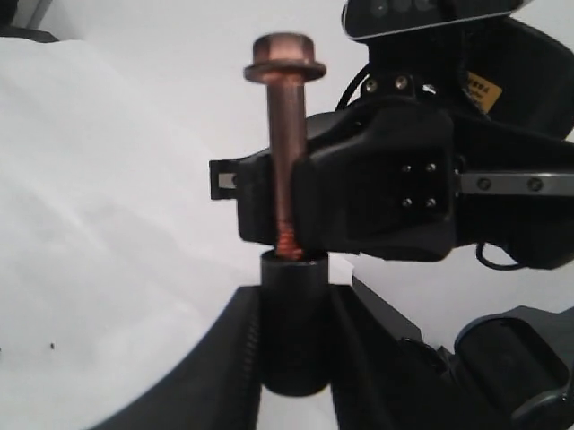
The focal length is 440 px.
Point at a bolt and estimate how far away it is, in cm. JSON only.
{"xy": [285, 152], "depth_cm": 10.6}
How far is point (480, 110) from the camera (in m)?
0.159
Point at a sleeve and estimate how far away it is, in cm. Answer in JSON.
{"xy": [291, 359], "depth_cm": 10.2}
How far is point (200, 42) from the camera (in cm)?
66.3
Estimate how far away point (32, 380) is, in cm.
25.2
